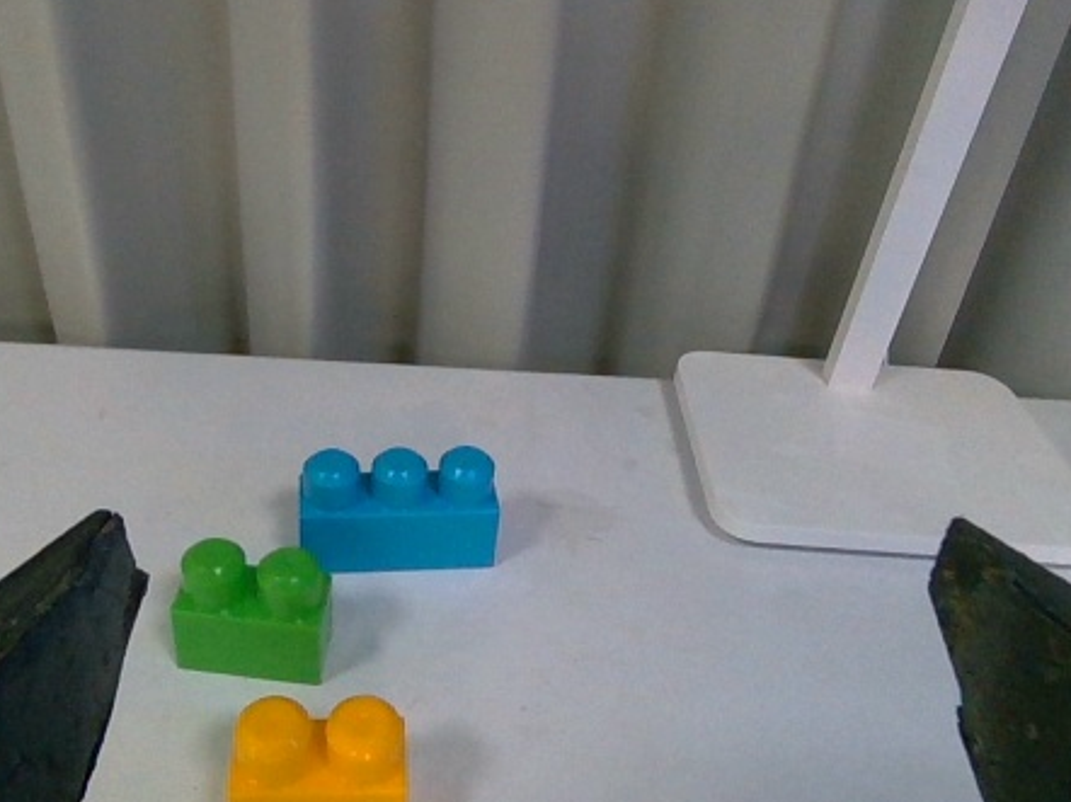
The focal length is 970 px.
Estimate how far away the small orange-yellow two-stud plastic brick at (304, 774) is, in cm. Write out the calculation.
Actual size: about 6.1 cm
Endpoints: (231, 774), (405, 774)
Apparent size = 405 - 231 = 174 px
Distance from the camera = focal length * actual size / apparent size = 970 * 6.1 / 174 = 34.0 cm
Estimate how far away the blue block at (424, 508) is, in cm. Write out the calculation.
Actual size: about 9.4 cm
Endpoints: (301, 511), (497, 507)
Apparent size = sqrt((497 - 301)^2 + (511 - 507)^2) = 196 px
Distance from the camera = focal length * actual size / apparent size = 970 * 9.4 / 196 = 46.5 cm
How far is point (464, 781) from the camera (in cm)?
38.9
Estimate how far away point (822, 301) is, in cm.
68.9
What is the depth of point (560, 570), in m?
0.494
